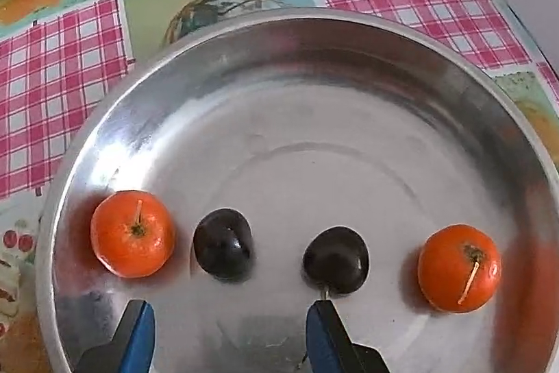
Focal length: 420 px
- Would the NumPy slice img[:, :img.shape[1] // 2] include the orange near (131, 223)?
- yes
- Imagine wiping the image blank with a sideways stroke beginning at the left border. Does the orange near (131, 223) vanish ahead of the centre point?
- yes
